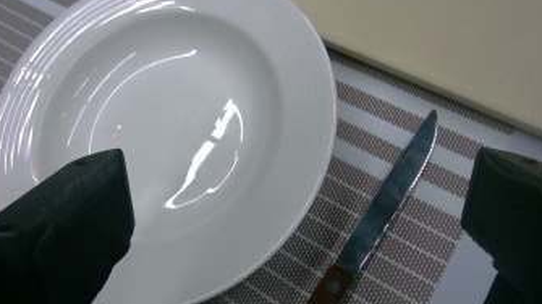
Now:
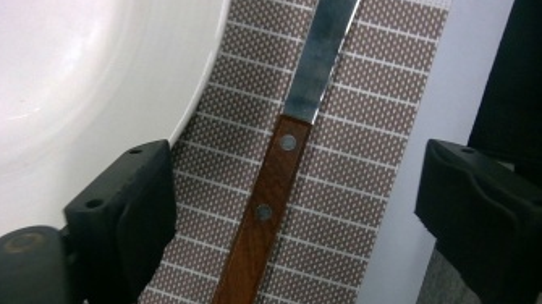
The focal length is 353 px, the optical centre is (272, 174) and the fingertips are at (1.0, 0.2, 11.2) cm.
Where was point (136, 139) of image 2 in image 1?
[234, 255]
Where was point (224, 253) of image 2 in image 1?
out of view
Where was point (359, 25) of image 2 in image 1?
[401, 216]
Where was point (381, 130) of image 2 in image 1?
[404, 296]
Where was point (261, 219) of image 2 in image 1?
out of view
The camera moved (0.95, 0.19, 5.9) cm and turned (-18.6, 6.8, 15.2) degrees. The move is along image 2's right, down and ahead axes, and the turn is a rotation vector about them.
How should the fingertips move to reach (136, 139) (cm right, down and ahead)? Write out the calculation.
In image 1: (234, 255)
Lens distortion: small
Corrected for the turn = (234, 255) rotated by (18.6, -6.8, -15.2) degrees = (200, 153)
Parallax in x = 200 - 136 = 64 px
Pixels from centre = 200 - 272 = -72 px
Depth = (focal length · move right - pixels from centre · move ahead) / parallax = (353 · 0.95 - (-72) · 5.9) / 64 = (335.35 - (-424.8)) / 64 = 760.15 / 64 = 11.9 cm
Right of the camera = (x - centre x) · depth / focal length = (136 - 272) · 11.9 / 353 = -4.6 cm
Down from the camera = (y - centre y) · depth / focal length = (139 - 174) · 11.9 / 353 = -1.2 cm
Offset = (right, down, depth) - fingertips = (-4.6, -1.2, 11.9) - (1.0, 0.2, 11.2) = (-5.6, -1.4, 0.7) cm
Between the fingers? no
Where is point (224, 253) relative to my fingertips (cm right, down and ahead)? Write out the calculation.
In image 1: out of view, so can't triangulate
Depth by eye ≈ 14.7 cm
Right of the camera = (x - centre x) · depth / focal length = (224 - 272) · 14.7 / 353 = -2.0 cm
Down from the camera = (y - centre y) · depth / focal length = (253 - 174) · 14.7 / 353 = 3.3 cm
Offset = (right, down, depth) - fingertips = (-2.0, 3.3, 14.7) - (1.0, 0.2, 11.2) = (-3.0, 3.1, 3.5) cm
Between the fingers? no
